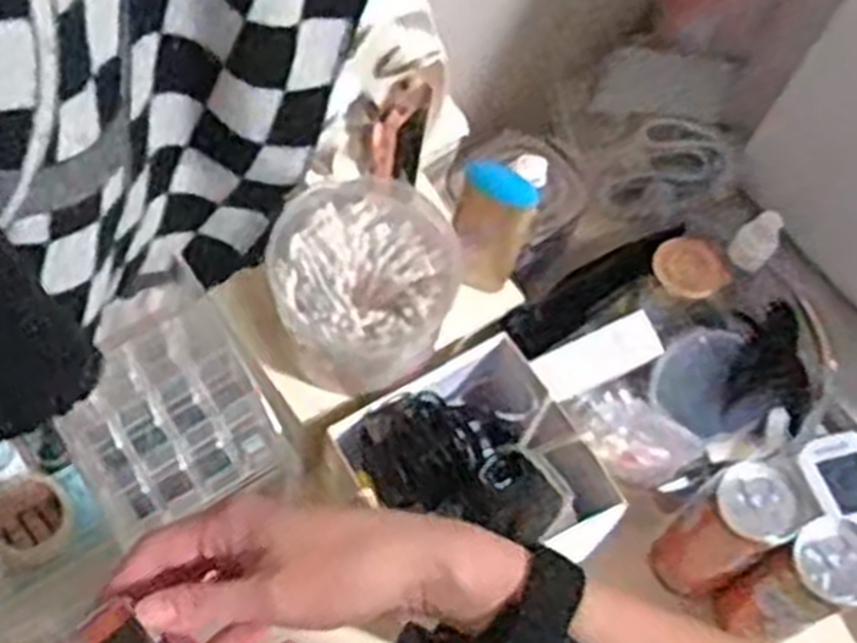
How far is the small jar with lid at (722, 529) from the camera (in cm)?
70.3
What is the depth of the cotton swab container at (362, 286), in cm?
69.3
